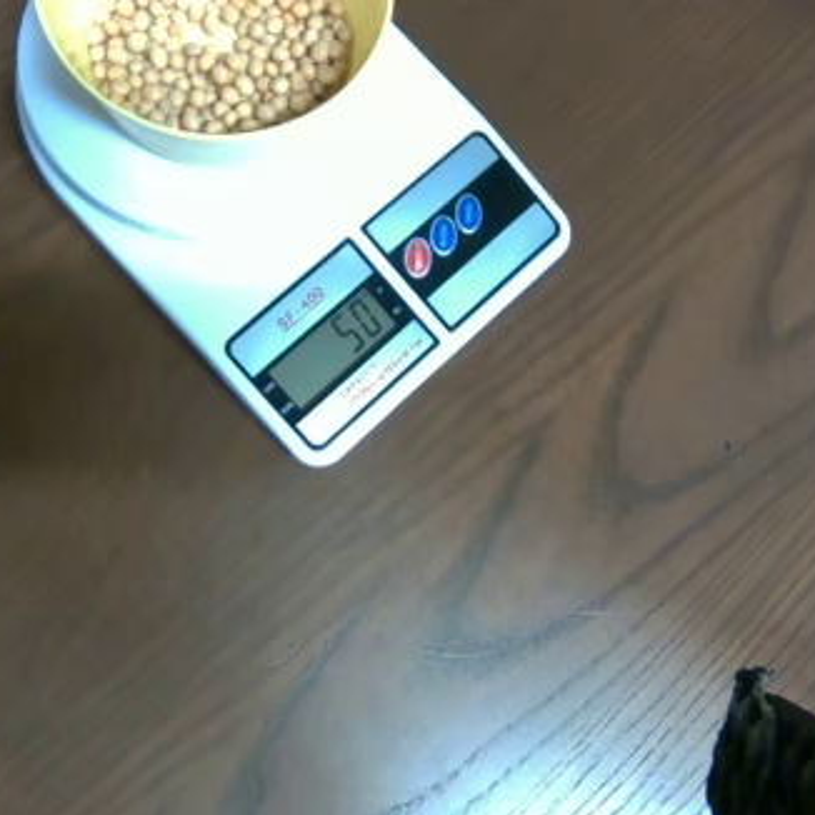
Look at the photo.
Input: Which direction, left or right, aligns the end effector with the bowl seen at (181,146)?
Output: left
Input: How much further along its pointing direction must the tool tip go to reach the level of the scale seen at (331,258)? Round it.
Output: 25 centimeters
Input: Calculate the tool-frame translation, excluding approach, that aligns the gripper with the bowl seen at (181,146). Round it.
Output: 5 centimeters to the left / 4 centimeters up
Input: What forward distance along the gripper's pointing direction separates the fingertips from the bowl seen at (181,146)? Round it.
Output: 22 centimeters
